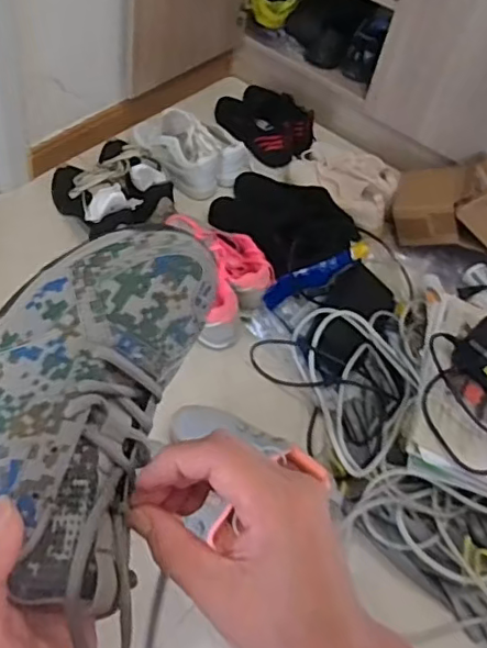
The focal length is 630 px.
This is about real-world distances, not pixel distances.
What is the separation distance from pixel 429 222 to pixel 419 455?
50.5cm

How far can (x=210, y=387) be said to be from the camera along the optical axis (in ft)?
3.54

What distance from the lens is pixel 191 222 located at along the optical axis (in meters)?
1.12

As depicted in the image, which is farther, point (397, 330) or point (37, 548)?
point (397, 330)

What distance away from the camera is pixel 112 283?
32.9 cm

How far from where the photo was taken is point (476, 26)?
1104 millimetres

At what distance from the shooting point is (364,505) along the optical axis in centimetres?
90.3

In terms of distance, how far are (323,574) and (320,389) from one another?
72.6 centimetres

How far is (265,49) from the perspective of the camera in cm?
144.8

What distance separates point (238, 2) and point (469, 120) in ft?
1.94

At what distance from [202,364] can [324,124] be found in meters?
0.74

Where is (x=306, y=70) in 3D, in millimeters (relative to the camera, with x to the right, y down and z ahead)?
(151, -603, 1438)

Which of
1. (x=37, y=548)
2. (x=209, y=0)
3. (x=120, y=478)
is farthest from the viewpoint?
(x=209, y=0)

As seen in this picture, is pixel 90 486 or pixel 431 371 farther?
pixel 431 371

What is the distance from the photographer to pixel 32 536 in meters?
0.29

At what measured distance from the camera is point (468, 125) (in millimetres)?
1246

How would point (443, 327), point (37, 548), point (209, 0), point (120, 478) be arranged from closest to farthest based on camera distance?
point (37, 548) → point (120, 478) → point (443, 327) → point (209, 0)

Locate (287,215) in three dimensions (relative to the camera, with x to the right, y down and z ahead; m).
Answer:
(0.082, -0.209, 1.194)

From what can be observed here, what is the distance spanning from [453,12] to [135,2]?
59.1 centimetres

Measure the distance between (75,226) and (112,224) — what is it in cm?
15.1

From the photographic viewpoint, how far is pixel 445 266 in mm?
1249

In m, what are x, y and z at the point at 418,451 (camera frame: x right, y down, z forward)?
(0.219, 0.154, 0.877)

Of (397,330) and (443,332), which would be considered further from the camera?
(397,330)
